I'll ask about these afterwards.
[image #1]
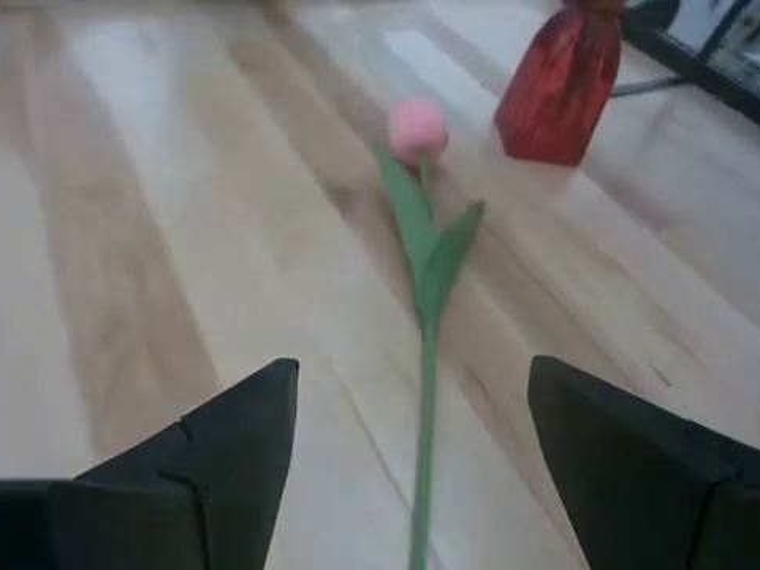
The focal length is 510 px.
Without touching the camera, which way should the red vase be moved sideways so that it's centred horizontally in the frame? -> left
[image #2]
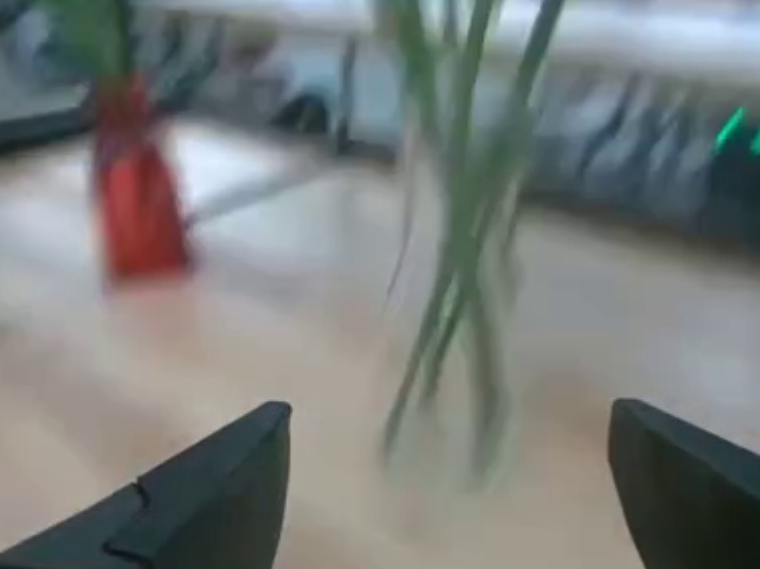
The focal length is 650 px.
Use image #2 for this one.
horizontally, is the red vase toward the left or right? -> left
